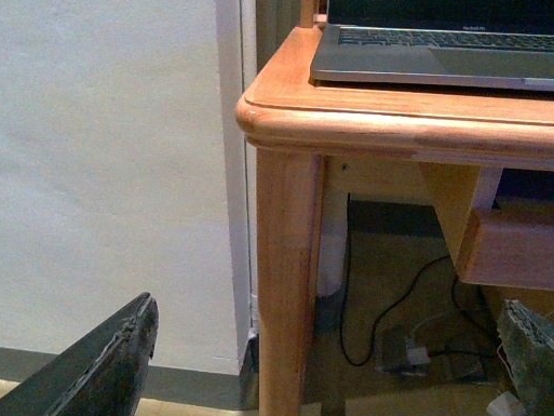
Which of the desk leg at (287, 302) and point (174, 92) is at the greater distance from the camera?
point (174, 92)
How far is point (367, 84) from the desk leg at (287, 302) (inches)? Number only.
6.8
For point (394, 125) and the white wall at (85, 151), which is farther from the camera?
white wall at (85, 151)
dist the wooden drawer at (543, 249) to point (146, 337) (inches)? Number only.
10.1
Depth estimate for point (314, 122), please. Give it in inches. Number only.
9.9
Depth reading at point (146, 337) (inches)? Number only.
3.7
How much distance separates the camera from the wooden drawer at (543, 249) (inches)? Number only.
10.3
